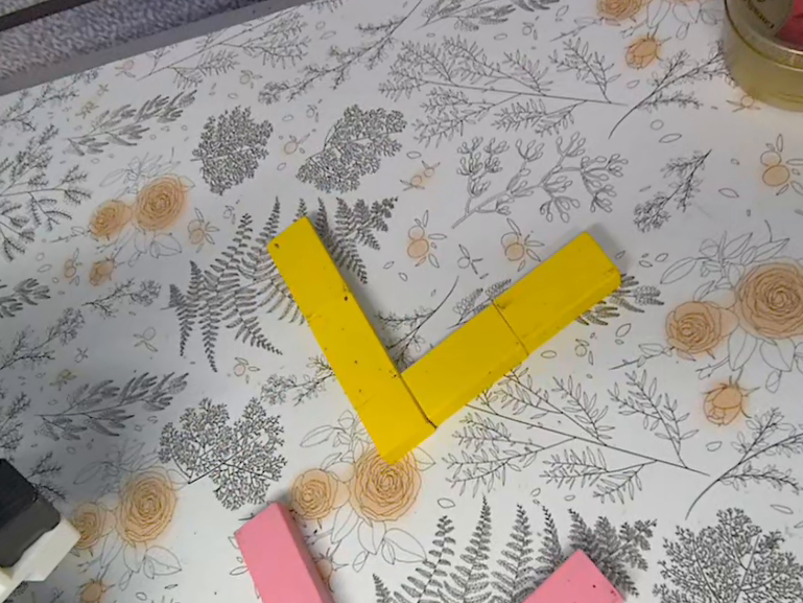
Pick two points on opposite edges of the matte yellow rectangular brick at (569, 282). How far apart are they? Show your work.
True span: about 6.0 cm
Endpoints: (511, 327), (606, 255)
Span in pixels = sqrt((606 - 511)^2 + (327 - 255)^2) = 119 px
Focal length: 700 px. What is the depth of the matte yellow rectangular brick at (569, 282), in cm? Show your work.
Depth = focal length * true span / span in pixels = 700 * 6.0 / 119 = 35.3 cm
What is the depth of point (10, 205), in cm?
52.2
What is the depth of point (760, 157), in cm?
37.6
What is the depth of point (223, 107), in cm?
49.4
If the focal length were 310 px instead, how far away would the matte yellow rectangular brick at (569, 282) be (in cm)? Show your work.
Depth = focal length * true span / span in pixels = 310 * 6.0 / 119 = 15.6 cm
